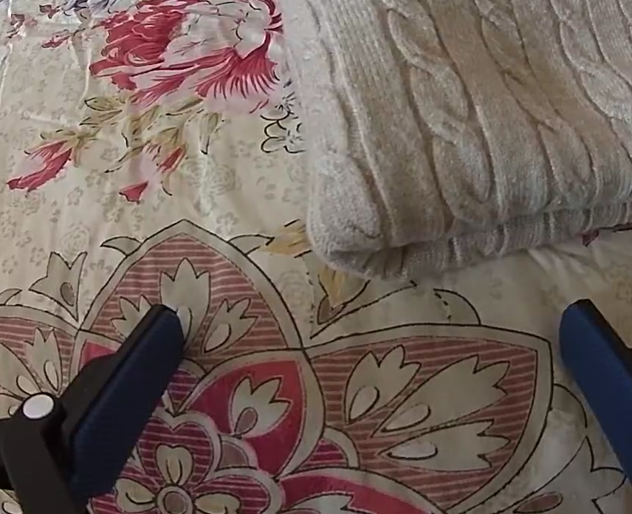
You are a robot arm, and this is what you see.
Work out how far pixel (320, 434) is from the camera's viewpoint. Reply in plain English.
I'd estimate 10.1 centimeters.
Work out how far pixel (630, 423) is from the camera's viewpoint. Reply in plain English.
I'd estimate 6.9 centimeters.
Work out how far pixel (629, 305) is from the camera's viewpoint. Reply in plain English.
I'd estimate 10.3 centimeters.
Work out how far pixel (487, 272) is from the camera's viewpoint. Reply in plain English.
I'd estimate 11.5 centimeters.
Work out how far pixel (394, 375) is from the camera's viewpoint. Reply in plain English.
I'd estimate 10.6 centimeters.
